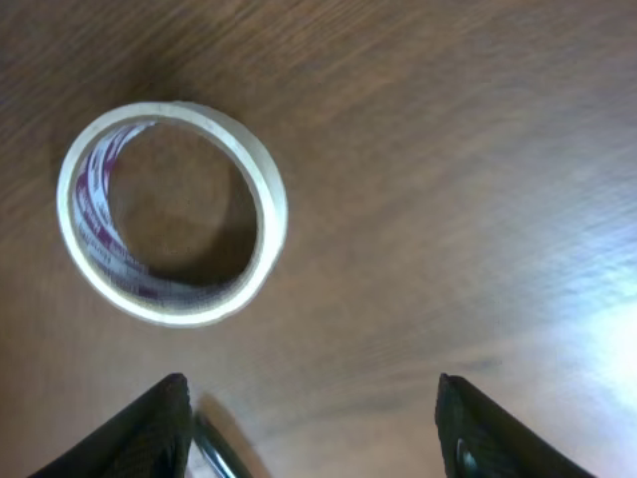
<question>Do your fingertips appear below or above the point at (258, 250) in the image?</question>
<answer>The fingertips appear below the point at (258, 250) in the image.</answer>
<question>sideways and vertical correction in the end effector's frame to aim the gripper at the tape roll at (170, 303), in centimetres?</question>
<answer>It's 6.4 centimetres left and 3.4 centimetres down in the gripper's frame.</answer>
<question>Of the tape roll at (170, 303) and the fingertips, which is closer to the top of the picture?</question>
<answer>The tape roll at (170, 303) is nearer the top of the picture than the fingertips.</answer>
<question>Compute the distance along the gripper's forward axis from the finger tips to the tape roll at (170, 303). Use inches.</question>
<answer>Looks like 3.5 inches.</answer>
